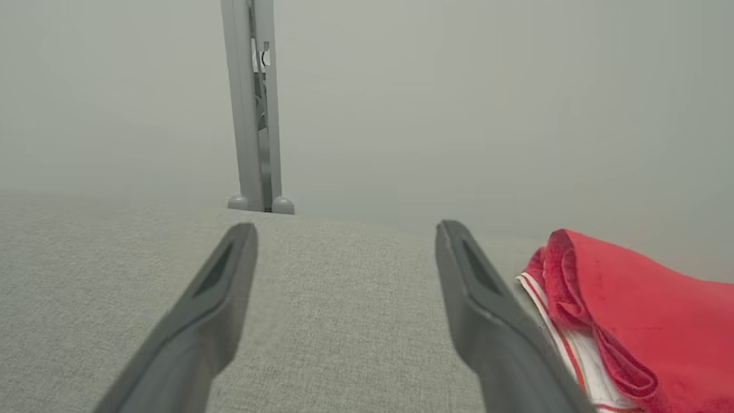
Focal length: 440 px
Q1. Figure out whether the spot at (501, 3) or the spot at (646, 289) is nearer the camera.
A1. the spot at (646, 289)

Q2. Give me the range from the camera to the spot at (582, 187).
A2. 70.1cm

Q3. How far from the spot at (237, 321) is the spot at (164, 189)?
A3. 79.9cm

